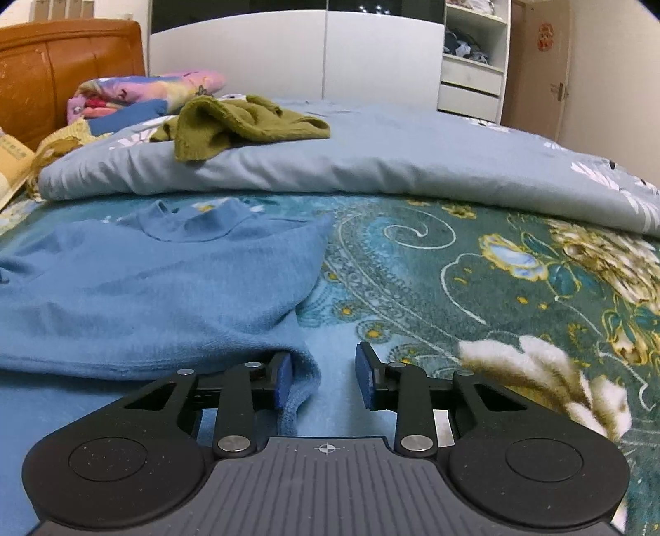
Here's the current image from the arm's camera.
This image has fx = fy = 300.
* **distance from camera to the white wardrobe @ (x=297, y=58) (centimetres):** 133
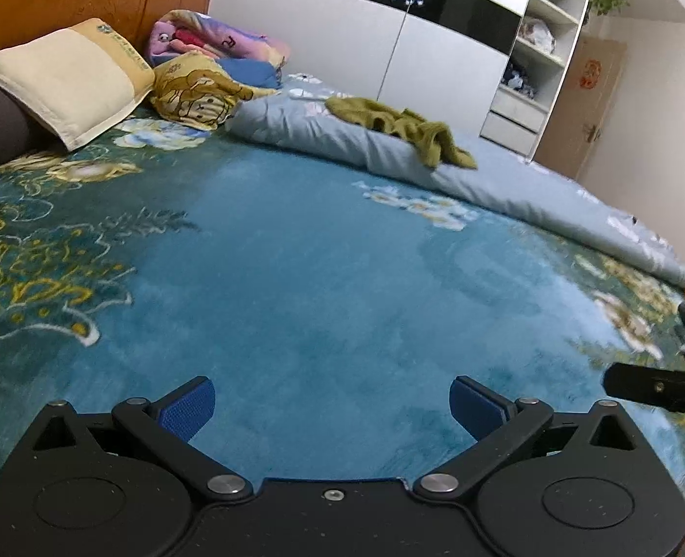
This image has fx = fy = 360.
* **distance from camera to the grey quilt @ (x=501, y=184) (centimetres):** 73
